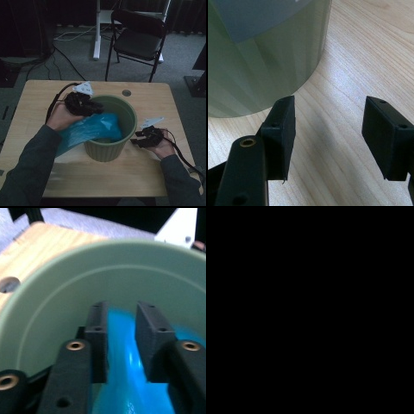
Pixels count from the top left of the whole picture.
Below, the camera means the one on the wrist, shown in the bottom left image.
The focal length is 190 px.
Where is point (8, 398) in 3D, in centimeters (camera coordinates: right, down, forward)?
(-2.6, 2.4, 5.1)

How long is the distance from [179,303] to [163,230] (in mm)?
110

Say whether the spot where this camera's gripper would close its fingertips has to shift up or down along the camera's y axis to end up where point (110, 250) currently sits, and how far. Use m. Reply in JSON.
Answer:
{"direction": "up", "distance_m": 0.071}

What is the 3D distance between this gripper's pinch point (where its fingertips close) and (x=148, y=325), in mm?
31

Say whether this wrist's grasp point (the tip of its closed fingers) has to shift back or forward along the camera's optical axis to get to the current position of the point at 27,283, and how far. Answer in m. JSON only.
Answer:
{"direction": "forward", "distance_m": 0.043}

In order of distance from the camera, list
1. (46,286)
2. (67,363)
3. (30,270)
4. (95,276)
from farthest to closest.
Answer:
(30,270), (95,276), (46,286), (67,363)

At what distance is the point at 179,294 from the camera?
0.208 m

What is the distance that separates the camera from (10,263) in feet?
1.496

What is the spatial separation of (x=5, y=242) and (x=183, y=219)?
5.112 feet

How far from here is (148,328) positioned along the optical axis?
0.084 meters

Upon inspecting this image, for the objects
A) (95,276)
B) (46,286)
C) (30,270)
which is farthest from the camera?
(30,270)

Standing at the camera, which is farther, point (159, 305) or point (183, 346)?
point (159, 305)

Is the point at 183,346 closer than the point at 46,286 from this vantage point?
Yes

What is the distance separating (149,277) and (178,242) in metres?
0.070

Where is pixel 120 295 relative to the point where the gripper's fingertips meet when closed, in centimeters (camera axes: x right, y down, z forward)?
(1.1, -2.7, 11.7)

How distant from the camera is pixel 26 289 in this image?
0.155 metres

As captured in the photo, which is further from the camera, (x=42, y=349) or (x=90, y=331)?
(x=42, y=349)

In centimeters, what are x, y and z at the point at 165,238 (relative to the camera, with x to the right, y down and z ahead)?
(8.4, -9.8, 25.0)

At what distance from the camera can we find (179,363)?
0.065m

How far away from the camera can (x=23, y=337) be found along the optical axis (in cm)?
15.8

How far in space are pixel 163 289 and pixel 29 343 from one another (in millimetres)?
154

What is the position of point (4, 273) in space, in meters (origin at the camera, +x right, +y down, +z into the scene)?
(-0.229, -0.087, 0.435)

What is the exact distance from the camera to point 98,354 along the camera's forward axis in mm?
78

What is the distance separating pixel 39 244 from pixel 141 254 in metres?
0.384

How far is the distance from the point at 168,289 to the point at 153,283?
1.9 centimetres

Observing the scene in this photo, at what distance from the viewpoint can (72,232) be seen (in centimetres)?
53.3

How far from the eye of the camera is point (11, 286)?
0.416 meters
